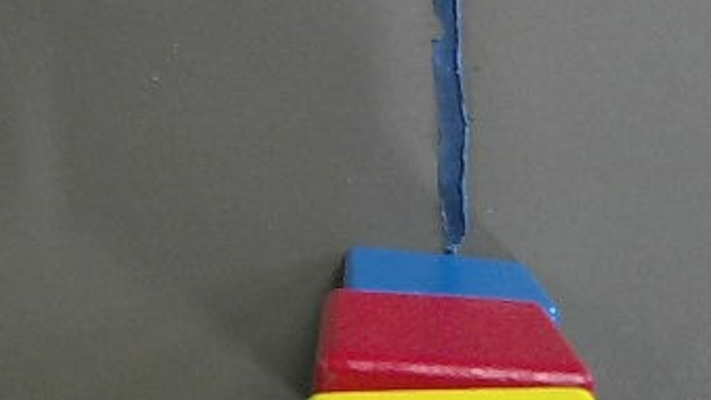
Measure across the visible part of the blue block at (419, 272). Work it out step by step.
Physical size ≈ 5.1 cm
Opposite edges: (348, 262), (546, 292)
Apparent size = √((546 - 348)² + (292 - 262)²) = 200 px
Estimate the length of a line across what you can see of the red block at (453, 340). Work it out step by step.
Physical size ≈ 5.1 cm
Opposite edges: (320, 340), (564, 340)
Apparent size = 564 - 320 = 244 px
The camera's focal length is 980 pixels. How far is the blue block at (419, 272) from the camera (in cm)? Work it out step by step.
Distance = focal length × physical size / apparent size = 980 × 5.1 / 200 = 25.0 cm
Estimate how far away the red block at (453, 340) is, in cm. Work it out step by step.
Distance = focal length × physical size / apparent size = 980 × 5.1 / 244 = 20.5 cm
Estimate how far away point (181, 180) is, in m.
0.266
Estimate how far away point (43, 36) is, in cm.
26.3
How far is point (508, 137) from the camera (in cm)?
27.1
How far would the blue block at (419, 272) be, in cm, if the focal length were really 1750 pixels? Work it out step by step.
Distance = focal length × physical size / apparent size = 1750 × 5.1 / 200 = 44.6 cm
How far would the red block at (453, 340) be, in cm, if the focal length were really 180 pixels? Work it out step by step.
Distance = focal length × physical size / apparent size = 180 × 5.1 / 244 = 3.8 cm
